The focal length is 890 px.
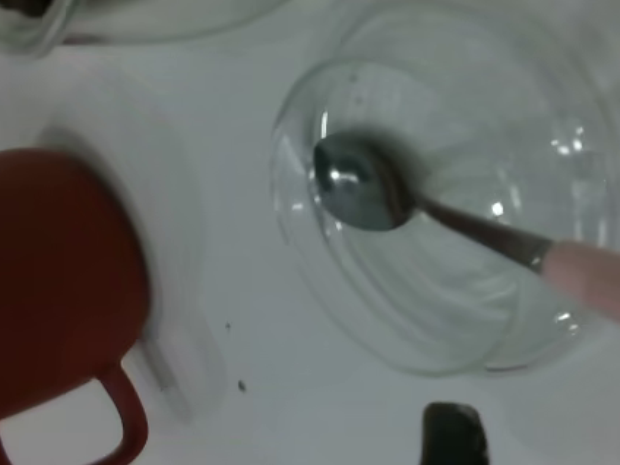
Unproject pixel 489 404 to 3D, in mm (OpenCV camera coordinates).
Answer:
(46, 44, 229)

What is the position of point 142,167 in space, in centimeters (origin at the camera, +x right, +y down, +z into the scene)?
(-5.9, -2.3, 31.5)

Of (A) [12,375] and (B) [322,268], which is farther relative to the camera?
(A) [12,375]

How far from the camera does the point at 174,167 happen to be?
0.983ft

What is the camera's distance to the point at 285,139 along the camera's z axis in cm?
25.0

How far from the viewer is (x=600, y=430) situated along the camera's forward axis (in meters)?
0.205

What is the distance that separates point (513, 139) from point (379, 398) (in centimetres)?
10.1

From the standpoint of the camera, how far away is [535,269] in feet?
0.528

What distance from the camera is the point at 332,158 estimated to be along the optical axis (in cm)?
23.1

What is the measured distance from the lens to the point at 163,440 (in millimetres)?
388

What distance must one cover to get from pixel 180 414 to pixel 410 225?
176 millimetres

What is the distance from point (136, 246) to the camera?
0.334 meters

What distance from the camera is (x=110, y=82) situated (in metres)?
0.311

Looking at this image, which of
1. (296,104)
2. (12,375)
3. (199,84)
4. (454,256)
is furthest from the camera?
(12,375)

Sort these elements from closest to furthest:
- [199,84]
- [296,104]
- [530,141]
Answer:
[530,141] < [296,104] < [199,84]

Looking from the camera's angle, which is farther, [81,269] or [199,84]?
[81,269]

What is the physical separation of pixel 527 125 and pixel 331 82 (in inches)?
2.32

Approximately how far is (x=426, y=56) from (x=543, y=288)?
0.195 ft

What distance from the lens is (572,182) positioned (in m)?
0.186

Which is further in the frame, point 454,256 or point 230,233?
point 230,233

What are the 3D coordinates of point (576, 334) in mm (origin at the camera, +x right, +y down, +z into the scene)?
(60, 23, 199)

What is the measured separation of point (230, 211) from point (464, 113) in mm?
105

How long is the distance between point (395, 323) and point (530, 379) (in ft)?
0.142
